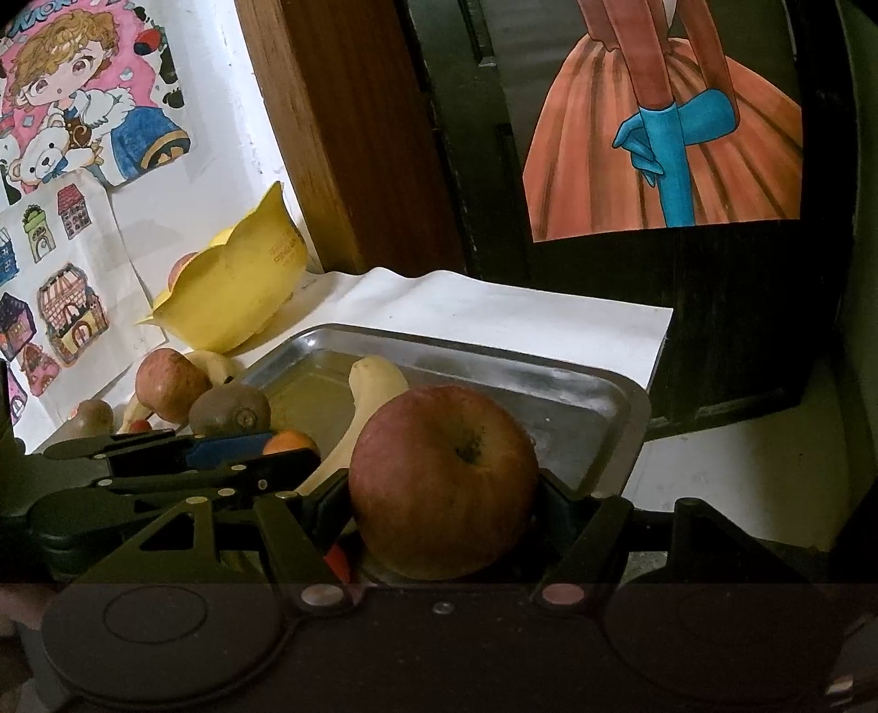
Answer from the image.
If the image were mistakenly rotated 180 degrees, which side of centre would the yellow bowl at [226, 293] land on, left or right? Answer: right
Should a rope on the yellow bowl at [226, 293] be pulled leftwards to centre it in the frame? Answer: no
